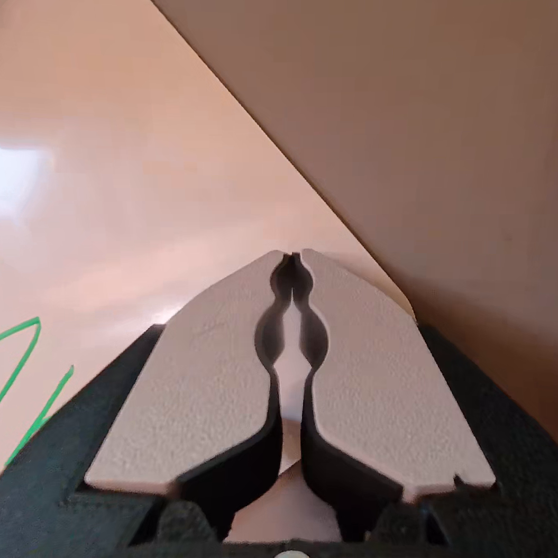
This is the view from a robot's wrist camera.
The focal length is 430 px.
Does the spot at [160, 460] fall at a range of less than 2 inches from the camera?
no
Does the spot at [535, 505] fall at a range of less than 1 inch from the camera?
no
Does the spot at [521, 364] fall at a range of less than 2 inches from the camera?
no
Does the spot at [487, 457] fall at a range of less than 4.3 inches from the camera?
yes
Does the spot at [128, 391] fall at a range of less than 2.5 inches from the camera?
no
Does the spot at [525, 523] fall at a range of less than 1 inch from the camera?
no
